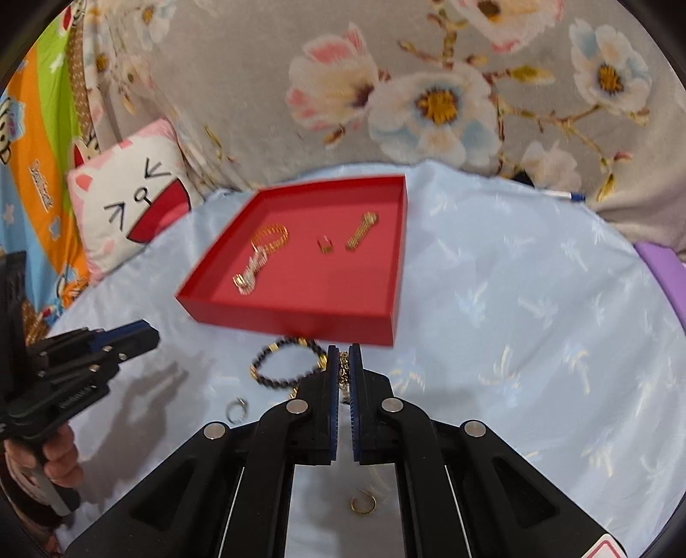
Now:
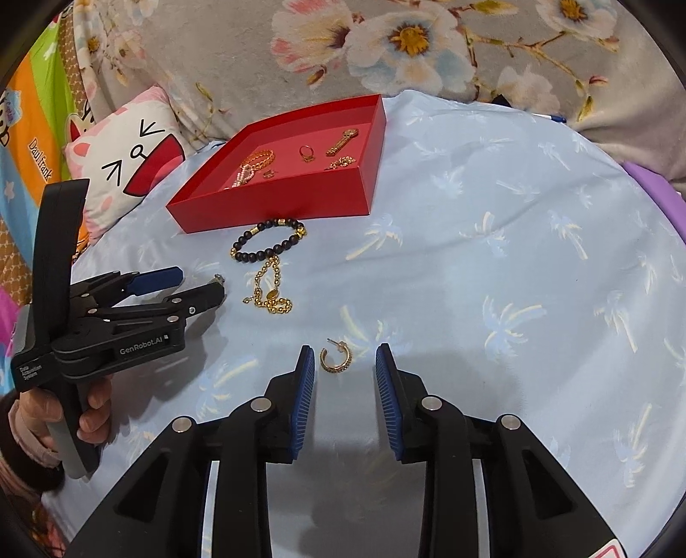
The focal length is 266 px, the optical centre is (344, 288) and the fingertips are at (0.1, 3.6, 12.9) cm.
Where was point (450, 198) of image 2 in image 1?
[473, 327]
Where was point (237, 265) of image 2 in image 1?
[258, 389]
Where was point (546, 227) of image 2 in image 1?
[558, 362]
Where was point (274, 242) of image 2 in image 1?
[297, 371]
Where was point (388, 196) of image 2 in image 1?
[413, 322]
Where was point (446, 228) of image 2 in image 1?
[467, 369]
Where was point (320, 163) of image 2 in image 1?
[339, 259]
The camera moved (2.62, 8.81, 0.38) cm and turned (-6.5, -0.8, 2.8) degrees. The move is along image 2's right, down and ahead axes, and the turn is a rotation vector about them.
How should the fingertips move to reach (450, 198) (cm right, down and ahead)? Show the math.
In image 1: (473, 327)
Lens distortion: too large to triangulate
Estimated depth ≈ 22.3 cm
Right of the camera ≈ 9.8 cm
Down from the camera ≈ -8.3 cm
From the fingertips = (right, down, depth) - fingertips = (9.8, -8.3, 22.3) - (0.1, 3.6, 12.9) = (9.7, -11.9, 9.4) cm
If I closed now, would that point be between the fingertips? no
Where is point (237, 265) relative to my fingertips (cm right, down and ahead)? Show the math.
In image 1: (258, 389)
Lens distortion: too large to triangulate
Estimated depth ≈ 22.3 cm
Right of the camera ≈ -9.5 cm
Down from the camera ≈ -2.1 cm
From the fingertips = (right, down, depth) - fingertips = (-9.5, -2.1, 22.3) - (0.1, 3.6, 12.9) = (-9.6, -5.7, 9.4) cm
If I closed now, would that point be between the fingertips? no
